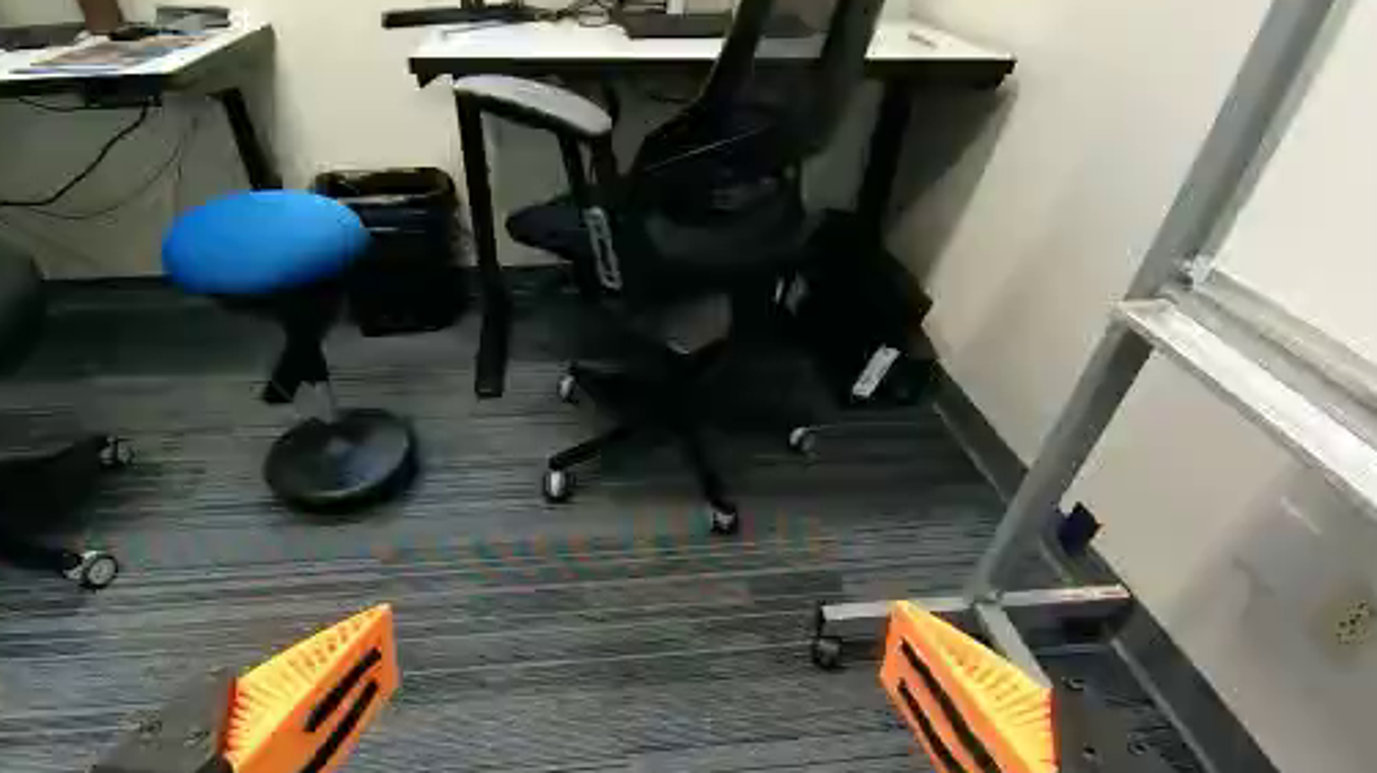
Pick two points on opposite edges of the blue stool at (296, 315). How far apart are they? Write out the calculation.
Physical size ≈ 59.8 cm
Edge pixels: (240, 196), (383, 495)
Size in the image = sqrt((383 - 240)^2 + (495 - 196)^2) = 331 px
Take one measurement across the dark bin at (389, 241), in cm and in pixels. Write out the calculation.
Physical size ≈ 44.5 cm
Edge pixels: (383, 172), (398, 333)
Size in the image = sqrt((398 - 383)^2 + (333 - 172)^2) = 162 px
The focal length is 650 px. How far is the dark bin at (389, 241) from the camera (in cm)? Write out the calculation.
Depth = focal length * physical size / size in the image = 650 * 44.5 / 162 = 178.5 cm
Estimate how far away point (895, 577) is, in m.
1.28
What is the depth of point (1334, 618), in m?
0.82
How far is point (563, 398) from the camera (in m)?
1.70
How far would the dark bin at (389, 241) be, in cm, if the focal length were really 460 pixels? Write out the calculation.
Depth = focal length * physical size / size in the image = 460 * 44.5 / 162 = 126.4 cm
